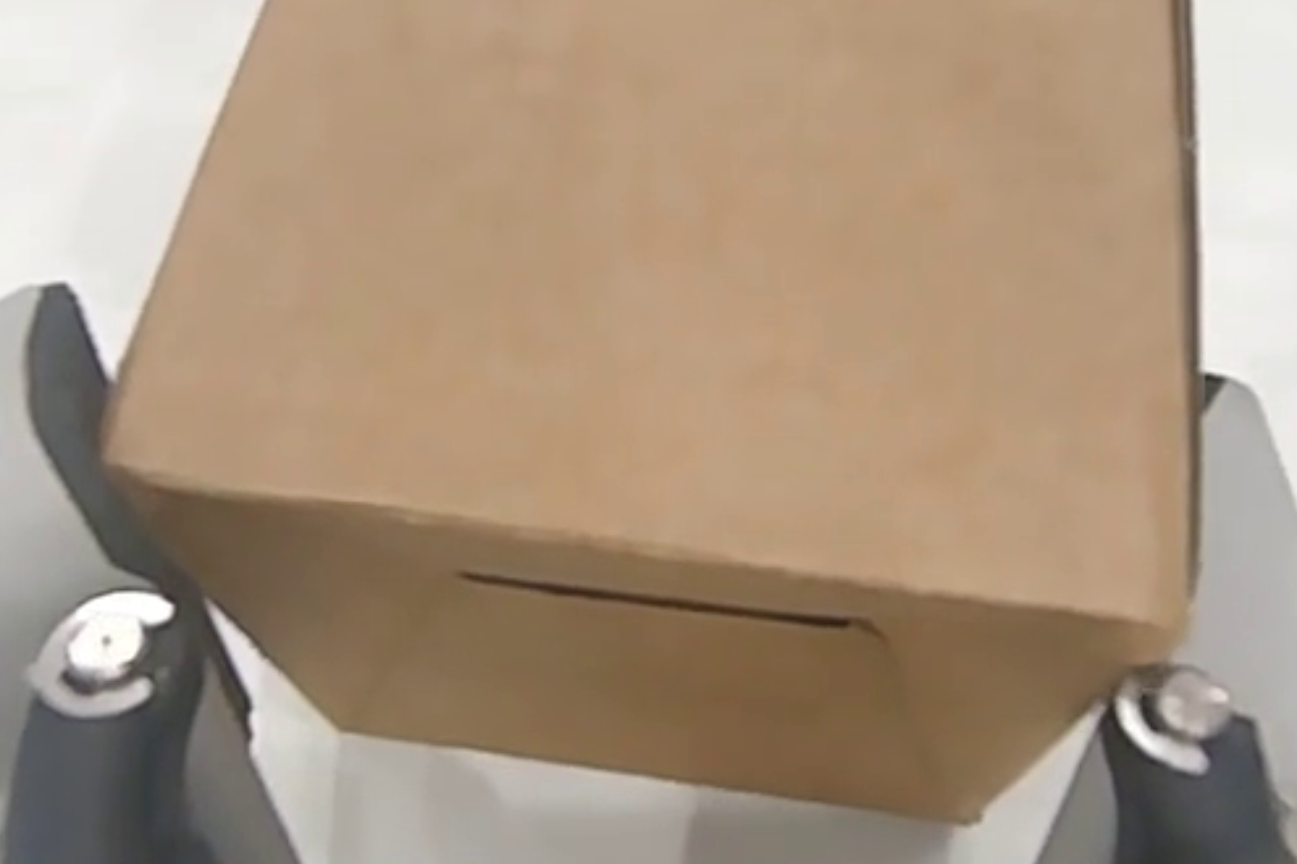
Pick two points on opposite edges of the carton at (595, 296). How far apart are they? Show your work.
Physical span ≈ 7.9 cm
Opposite edges: (163, 257), (1196, 352)
Apparent span = √((1196 - 163)² + (352 - 257)²) = 1037 px
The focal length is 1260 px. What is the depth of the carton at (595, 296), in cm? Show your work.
Depth = focal length · physical span / apparent span = 1260 · 7.9 / 1037 = 9.6 cm
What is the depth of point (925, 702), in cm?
10.8
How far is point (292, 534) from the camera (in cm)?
9.3
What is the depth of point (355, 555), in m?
0.096
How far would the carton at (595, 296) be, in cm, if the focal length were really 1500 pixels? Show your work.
Depth = focal length · physical span / apparent span = 1500 · 7.9 / 1037 = 11.4 cm
